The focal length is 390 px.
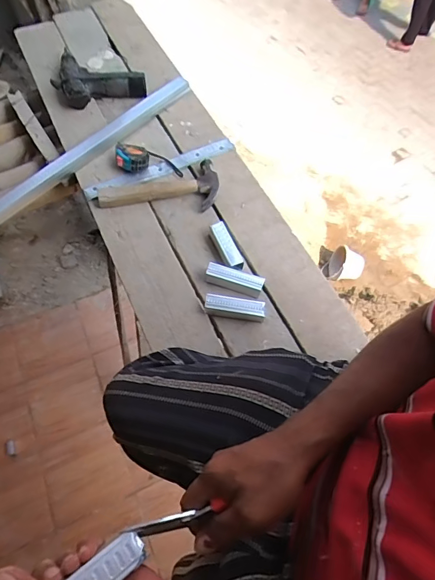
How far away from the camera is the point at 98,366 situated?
2198 mm

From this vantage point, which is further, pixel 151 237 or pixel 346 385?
pixel 151 237

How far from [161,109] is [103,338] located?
162.3 cm

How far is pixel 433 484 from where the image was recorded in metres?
0.291

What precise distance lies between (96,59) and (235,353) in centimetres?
89.4

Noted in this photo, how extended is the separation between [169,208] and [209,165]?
12.7 centimetres

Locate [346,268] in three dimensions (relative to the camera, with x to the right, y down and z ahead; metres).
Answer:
(0.856, -0.144, 2.599)

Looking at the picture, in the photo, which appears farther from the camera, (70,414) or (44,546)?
(70,414)

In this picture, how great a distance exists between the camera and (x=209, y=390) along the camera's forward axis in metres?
0.528

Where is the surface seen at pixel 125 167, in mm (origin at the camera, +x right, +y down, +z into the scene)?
(-197, -262, 833)

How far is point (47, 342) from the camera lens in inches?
89.46

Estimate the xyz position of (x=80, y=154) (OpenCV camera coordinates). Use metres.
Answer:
(-0.302, -0.299, 0.859)

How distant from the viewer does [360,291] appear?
262.3 centimetres

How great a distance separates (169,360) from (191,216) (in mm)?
321

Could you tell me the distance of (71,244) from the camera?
249.5 cm

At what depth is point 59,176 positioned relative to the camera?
33.86 inches

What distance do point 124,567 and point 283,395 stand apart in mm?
254

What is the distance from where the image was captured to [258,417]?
1.612ft

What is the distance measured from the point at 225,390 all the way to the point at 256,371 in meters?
0.051

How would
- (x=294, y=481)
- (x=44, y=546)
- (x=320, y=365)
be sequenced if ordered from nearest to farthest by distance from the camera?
1. (x=294, y=481)
2. (x=320, y=365)
3. (x=44, y=546)

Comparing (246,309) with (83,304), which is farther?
(83,304)

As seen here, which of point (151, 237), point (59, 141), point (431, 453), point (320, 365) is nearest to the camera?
point (431, 453)

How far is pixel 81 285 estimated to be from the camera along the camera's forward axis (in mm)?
2441
